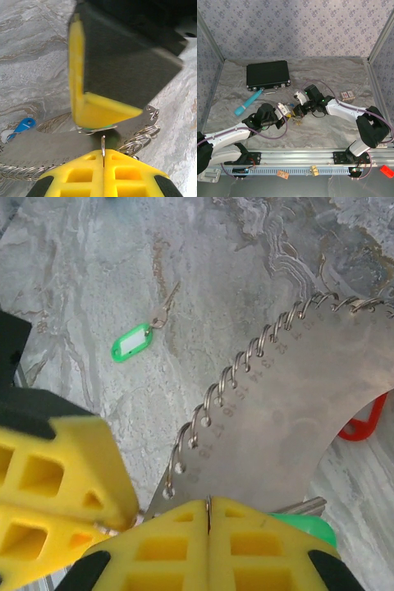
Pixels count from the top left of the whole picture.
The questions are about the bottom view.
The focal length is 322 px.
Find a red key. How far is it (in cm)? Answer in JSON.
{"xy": [360, 427], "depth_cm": 16.0}
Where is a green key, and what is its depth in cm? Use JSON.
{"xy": [133, 343], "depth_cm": 27.3}
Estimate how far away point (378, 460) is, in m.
0.160
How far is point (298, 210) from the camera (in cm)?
21.2
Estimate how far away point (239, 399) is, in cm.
12.7
